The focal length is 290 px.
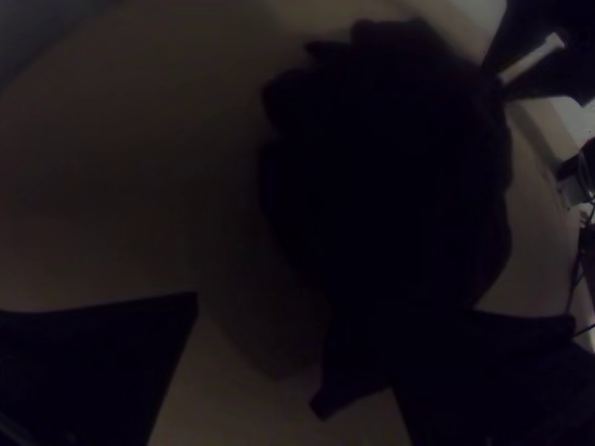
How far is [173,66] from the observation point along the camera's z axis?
0.231m

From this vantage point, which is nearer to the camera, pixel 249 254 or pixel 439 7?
pixel 249 254

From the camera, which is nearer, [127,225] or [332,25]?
[127,225]

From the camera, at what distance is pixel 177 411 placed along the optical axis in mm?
157

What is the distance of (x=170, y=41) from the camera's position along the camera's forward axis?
0.240 meters

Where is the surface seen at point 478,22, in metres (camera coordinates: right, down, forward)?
(0.442, -0.477, 0.448)

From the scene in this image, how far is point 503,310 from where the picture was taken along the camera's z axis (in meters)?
0.240

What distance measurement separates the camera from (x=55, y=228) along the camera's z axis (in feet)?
0.553

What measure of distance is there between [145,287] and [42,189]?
137mm

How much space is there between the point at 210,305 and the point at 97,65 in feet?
0.900

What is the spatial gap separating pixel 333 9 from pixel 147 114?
0.943ft

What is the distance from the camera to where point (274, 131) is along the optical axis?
221mm

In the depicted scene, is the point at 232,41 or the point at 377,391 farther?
the point at 232,41

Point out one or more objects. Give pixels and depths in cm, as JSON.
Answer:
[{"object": "dark t-shirt", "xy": [391, 181], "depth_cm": 22.4}]

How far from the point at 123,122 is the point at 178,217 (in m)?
0.107

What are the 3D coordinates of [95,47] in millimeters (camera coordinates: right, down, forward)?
(-228, -206, 220)

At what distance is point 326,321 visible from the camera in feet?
0.627

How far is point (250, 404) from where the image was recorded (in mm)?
171
